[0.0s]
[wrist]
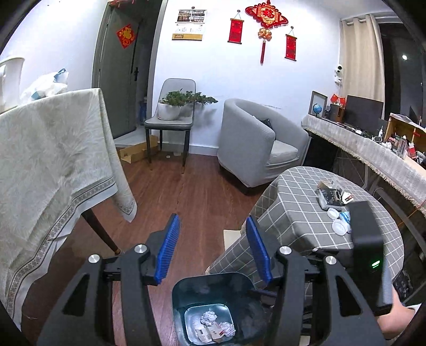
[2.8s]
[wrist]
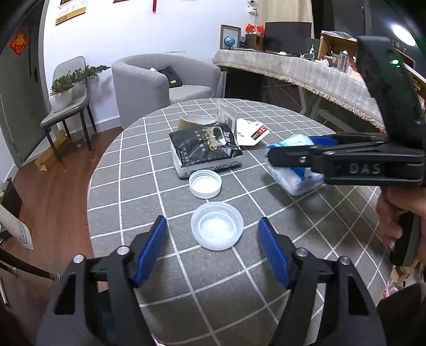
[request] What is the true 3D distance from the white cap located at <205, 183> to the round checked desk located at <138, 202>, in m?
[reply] 0.07 m
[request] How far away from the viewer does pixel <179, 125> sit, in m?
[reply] 0.20 m
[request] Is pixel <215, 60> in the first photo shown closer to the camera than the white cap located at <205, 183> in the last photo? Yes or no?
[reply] no
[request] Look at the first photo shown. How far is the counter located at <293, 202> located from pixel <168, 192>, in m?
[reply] 0.97 m
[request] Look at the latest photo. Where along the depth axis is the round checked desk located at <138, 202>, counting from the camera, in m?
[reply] 0.14 m
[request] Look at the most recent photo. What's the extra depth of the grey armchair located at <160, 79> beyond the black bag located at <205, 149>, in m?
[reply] 0.50 m
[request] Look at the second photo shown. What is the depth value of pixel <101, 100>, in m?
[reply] 1.15 m
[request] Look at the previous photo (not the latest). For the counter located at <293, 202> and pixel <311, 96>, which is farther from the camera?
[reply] pixel <311, 96>
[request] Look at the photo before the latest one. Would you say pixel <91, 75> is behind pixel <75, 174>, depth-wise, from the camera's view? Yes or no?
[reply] yes
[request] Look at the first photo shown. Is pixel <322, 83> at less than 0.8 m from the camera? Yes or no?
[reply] no
